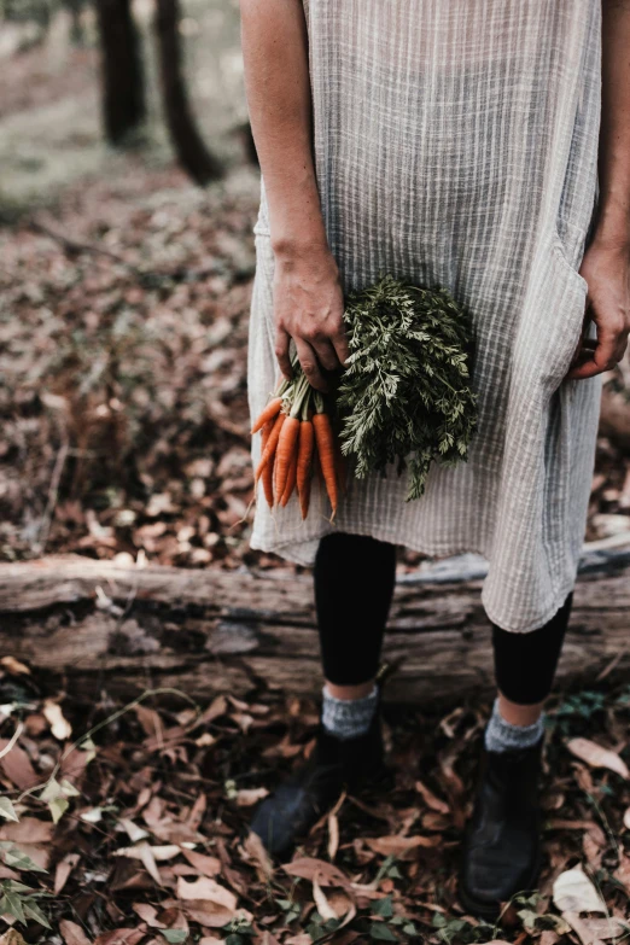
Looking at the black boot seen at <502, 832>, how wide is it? 0.10 m.
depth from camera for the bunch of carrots 1.20 m.
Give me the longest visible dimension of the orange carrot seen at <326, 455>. 0.12 m.
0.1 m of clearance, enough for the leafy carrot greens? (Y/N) N.
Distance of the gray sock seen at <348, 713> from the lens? 1.47 m.
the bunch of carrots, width 0.09 m.
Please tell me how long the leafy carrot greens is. 0.24 m.
